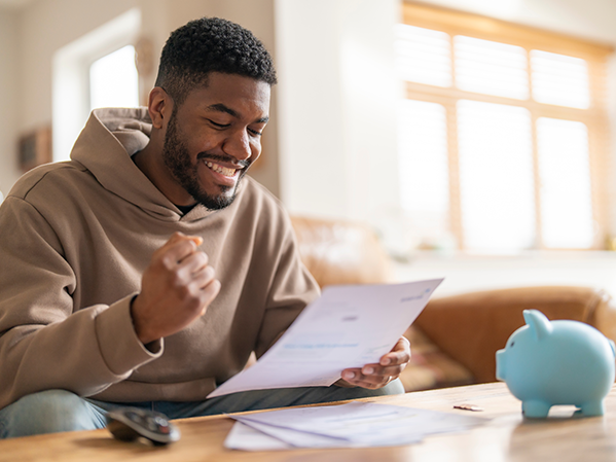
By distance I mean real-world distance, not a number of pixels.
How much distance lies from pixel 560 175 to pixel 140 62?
2.77 metres

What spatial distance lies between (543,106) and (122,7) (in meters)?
2.75

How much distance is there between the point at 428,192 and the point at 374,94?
81cm

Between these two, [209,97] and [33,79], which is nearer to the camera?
[209,97]

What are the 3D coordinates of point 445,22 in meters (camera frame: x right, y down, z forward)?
(0.81, -1.23, 3.76)

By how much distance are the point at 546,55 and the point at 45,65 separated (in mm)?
3532

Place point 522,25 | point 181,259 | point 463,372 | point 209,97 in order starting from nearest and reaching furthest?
1. point 181,259
2. point 209,97
3. point 463,372
4. point 522,25

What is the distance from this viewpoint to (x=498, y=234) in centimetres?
393

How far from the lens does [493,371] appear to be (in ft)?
5.88

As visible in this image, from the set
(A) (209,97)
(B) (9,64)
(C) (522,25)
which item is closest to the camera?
(A) (209,97)

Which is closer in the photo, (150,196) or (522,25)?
(150,196)

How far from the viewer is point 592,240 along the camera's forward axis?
4.38 meters

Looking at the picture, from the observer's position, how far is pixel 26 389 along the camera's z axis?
84 cm

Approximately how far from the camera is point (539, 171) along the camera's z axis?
4153 millimetres

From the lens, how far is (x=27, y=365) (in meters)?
0.83

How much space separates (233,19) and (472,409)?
2469 mm

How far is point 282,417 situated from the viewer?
2.46ft

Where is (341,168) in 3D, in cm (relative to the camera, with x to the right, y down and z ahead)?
(15, -27, 276)

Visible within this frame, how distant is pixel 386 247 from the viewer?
9.81 ft

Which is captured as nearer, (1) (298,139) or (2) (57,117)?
(1) (298,139)

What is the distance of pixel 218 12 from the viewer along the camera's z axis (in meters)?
3.02

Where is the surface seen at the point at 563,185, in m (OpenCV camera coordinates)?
(1.69, -0.30, 4.25)

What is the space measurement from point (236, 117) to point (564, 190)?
3.66 metres
